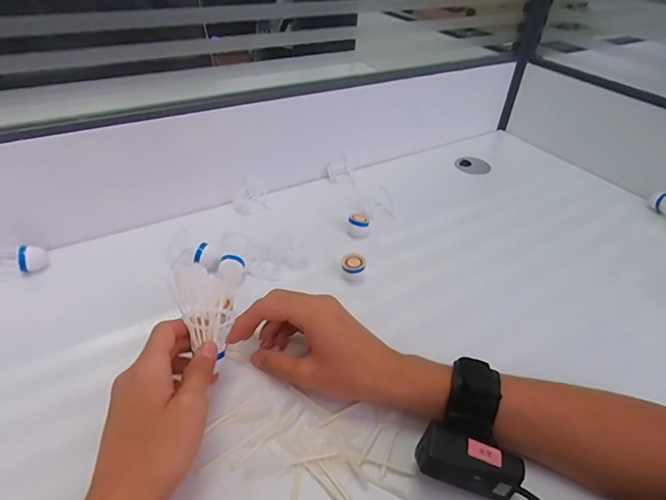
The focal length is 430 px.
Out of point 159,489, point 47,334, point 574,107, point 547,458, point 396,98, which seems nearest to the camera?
point 159,489

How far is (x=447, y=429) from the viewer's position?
0.997 feet

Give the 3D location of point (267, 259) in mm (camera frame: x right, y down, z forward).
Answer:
(-75, 11, 502)

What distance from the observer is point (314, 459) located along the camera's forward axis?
325 millimetres

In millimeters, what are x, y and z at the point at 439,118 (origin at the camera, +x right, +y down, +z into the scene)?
(252, -309, 1014)

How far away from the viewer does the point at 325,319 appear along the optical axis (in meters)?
0.346

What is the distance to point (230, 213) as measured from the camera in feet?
1.920

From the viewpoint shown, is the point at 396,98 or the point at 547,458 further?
the point at 396,98

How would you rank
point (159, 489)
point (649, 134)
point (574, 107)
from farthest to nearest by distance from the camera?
1. point (574, 107)
2. point (649, 134)
3. point (159, 489)

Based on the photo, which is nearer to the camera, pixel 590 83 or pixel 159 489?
pixel 159 489

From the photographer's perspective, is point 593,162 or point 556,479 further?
point 593,162

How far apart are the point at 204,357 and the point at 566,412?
27.1 cm

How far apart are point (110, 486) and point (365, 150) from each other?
3.460ft

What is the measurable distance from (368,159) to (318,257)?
766 mm

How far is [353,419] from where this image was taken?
35.5cm

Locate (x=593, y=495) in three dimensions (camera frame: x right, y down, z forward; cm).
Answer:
(18.9, 17.8, 31.0)

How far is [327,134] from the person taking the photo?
1188 mm

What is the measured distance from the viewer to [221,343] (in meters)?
0.375

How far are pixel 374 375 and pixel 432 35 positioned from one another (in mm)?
885

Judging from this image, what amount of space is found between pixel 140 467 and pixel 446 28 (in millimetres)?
1017

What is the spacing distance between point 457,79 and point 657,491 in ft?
2.633

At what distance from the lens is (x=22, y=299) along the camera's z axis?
0.460 metres

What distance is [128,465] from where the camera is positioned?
266 mm
